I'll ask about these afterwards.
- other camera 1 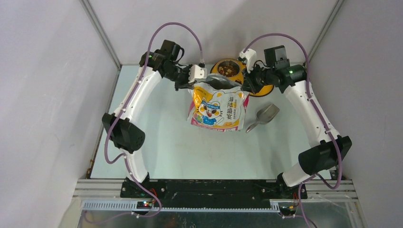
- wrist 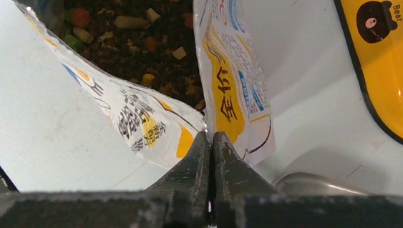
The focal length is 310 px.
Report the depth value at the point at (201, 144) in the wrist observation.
12.2 centimeters.
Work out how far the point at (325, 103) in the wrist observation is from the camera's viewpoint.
40.7 centimeters.
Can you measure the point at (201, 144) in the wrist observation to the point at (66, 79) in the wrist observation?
37.1 centimeters.
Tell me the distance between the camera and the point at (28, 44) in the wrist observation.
43.9 centimeters.
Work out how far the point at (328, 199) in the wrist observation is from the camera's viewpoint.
3.4 centimeters.
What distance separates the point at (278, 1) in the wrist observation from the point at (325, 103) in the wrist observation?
15.3 centimeters.
